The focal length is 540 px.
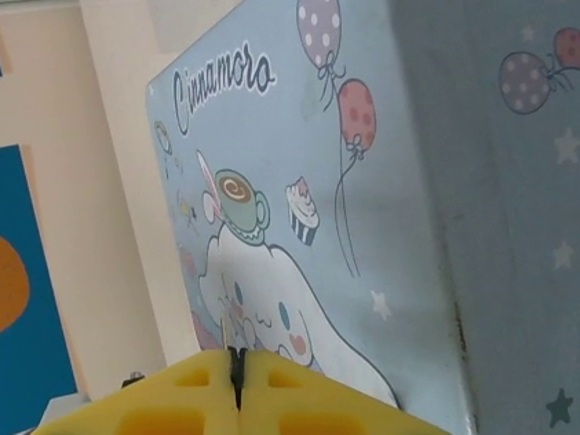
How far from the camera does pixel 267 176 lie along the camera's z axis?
5.52 inches

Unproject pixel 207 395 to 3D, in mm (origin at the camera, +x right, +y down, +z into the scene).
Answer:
(-11, 24, 75)

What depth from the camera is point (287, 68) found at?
11.8cm

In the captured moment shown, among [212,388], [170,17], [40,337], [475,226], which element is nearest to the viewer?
[212,388]

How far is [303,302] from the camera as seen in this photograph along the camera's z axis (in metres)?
0.139

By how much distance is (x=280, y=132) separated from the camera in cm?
12.9

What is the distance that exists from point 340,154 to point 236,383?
0.165ft

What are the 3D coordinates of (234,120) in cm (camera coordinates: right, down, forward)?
(-1.6, -2.7, 15.0)

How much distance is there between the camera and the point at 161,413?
0.237ft

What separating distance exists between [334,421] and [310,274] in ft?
0.194

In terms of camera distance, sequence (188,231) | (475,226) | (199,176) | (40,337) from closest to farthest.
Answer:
(475,226) → (199,176) → (188,231) → (40,337)

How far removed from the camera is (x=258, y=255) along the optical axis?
15.9cm

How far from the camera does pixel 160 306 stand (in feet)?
2.360

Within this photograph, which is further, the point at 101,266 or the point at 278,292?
the point at 101,266

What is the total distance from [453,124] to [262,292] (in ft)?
0.286

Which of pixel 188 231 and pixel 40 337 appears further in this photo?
pixel 40 337

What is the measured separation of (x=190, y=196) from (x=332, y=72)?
0.111 meters

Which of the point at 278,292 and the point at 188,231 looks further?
the point at 188,231

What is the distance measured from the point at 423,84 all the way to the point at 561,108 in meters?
0.035

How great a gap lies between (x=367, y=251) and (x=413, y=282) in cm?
1.2

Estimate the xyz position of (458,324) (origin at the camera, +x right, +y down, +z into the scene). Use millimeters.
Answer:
(28, 18, 96)

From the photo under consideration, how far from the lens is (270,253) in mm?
151

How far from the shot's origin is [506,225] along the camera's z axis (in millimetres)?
102
